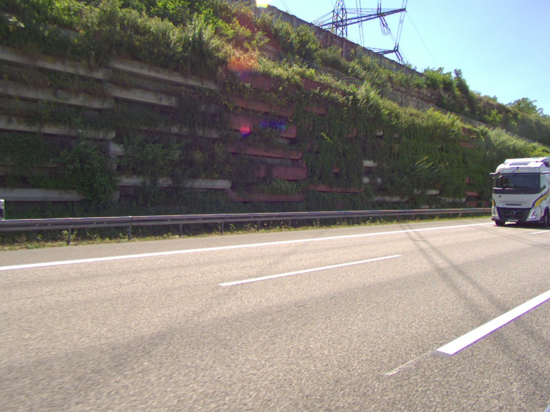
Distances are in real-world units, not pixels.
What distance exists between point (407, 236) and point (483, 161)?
34302mm

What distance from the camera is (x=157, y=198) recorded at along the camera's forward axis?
1720 centimetres

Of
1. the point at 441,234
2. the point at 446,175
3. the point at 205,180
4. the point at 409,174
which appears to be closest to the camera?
the point at 441,234

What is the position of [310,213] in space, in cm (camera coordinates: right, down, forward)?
(168, 34, 1966)

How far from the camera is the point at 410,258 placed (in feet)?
33.1

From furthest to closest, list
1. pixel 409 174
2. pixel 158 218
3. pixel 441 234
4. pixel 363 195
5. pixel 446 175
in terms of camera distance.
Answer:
pixel 446 175
pixel 409 174
pixel 363 195
pixel 441 234
pixel 158 218

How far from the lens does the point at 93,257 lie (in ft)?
31.0

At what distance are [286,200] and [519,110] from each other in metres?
68.8

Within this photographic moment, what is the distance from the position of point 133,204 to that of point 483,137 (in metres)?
41.7

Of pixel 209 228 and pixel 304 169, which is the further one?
pixel 304 169

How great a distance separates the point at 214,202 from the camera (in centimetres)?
1918

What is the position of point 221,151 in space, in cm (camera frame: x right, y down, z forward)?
(-262, -258, 1956)

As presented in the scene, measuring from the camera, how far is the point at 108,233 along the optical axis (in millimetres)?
13970

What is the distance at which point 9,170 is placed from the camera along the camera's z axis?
44.1 feet

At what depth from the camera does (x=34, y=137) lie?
14.1 metres

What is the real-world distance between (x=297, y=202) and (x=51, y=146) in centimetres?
1311

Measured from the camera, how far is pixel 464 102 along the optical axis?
57547 millimetres

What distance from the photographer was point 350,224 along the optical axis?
21.2m

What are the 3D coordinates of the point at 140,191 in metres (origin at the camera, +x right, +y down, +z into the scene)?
(-5.62, -0.59, 16.53)

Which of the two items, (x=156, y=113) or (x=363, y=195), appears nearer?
(x=156, y=113)

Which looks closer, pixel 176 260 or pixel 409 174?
pixel 176 260

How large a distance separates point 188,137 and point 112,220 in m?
7.80

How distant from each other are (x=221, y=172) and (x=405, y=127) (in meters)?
19.7
